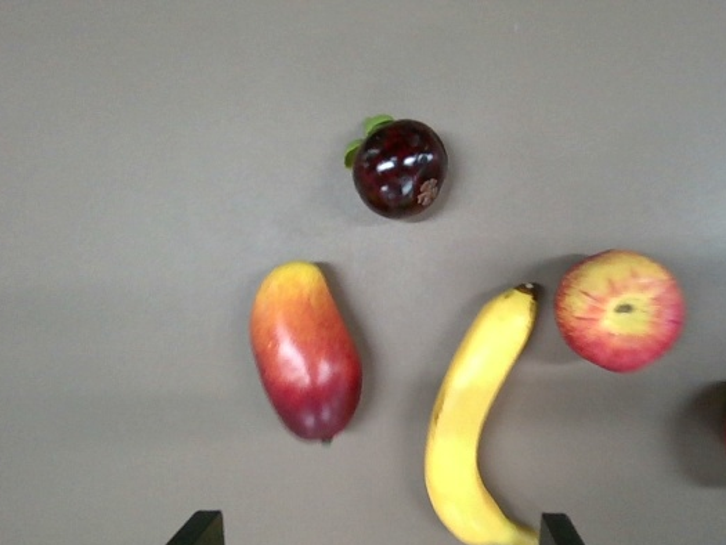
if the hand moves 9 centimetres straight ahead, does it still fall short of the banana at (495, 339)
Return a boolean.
True
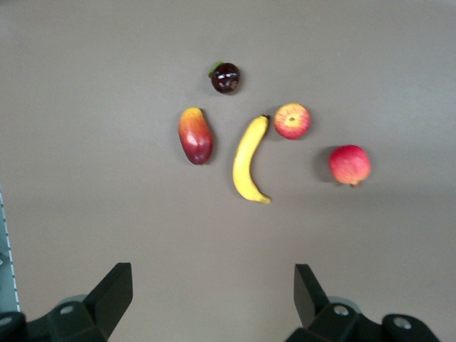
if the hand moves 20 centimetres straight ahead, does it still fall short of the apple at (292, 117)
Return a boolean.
True
